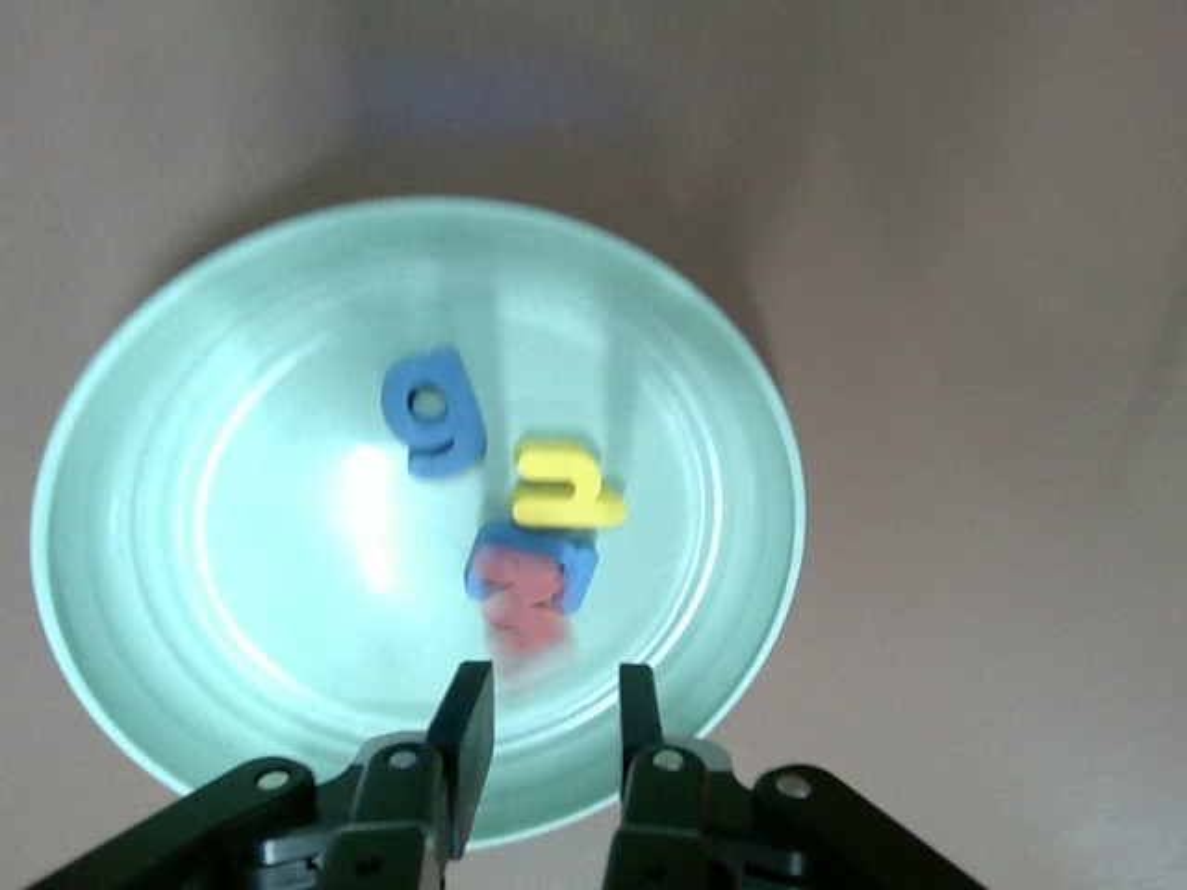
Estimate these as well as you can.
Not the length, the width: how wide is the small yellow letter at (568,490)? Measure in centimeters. Around 2.8 centimeters across.
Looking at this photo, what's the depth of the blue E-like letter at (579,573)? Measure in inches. 8.5 inches, roughly.
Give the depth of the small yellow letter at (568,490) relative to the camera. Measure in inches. 8.3 inches from the camera.
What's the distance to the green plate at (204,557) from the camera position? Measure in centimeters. 20.0 centimeters, roughly.
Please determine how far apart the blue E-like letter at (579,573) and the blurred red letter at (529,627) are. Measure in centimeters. Around 2.8 centimeters.
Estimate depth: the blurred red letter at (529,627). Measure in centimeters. Around 22.9 centimeters.
